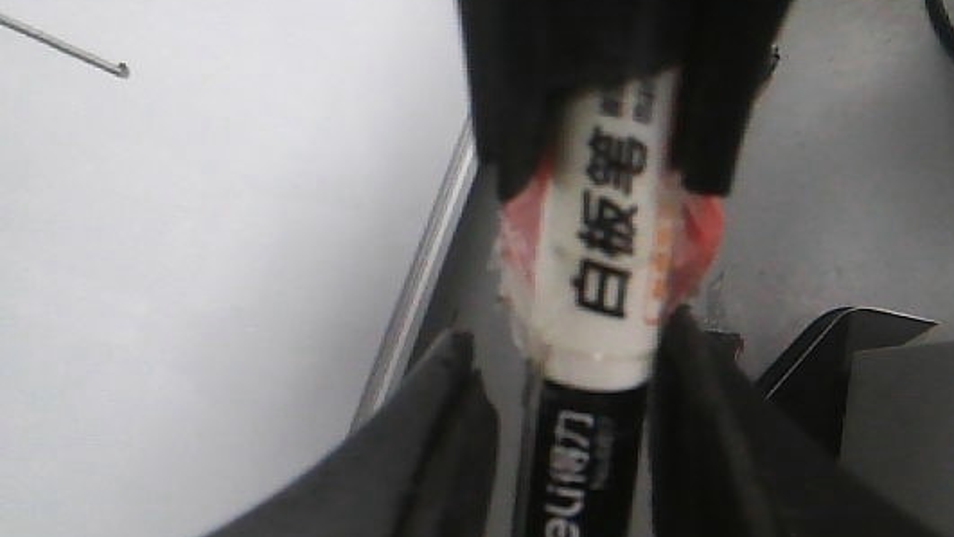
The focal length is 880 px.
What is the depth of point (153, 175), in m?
0.337
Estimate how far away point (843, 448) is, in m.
0.882
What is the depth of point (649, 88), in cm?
8.9
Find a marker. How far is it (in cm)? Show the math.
Position in the image: (588, 313)
Edge pixels: (527, 354), (649, 374)
Size in the image = √((649 − 527)² + (374 − 354)²) = 124 px
Physical size ≈ 1.5 cm
Distance = focal length × physical size / size in the image = 880 × 1.5 / 124 = 10.6 cm
